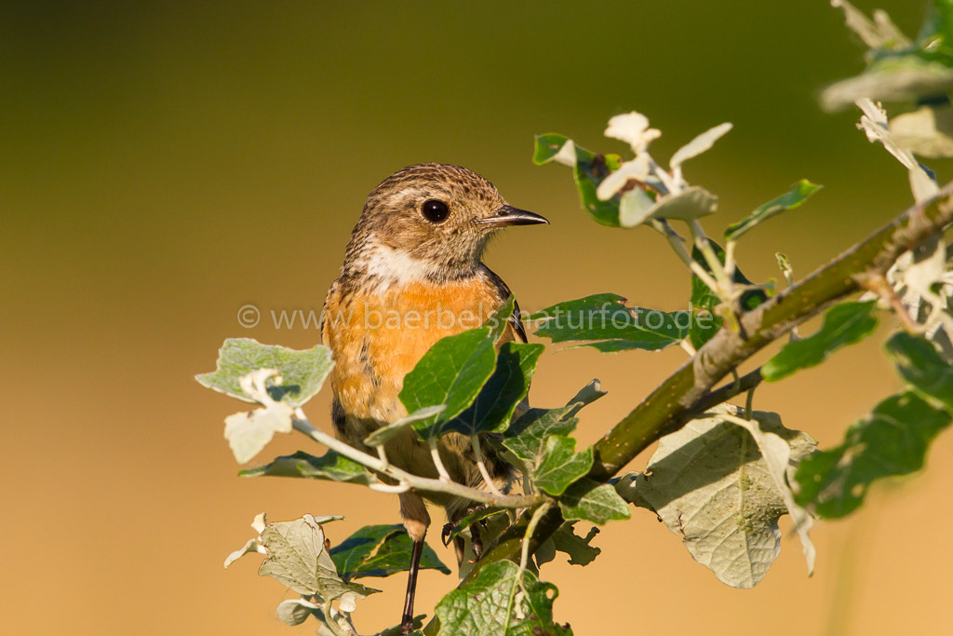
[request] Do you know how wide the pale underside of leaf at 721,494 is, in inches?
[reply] 1.4 inches
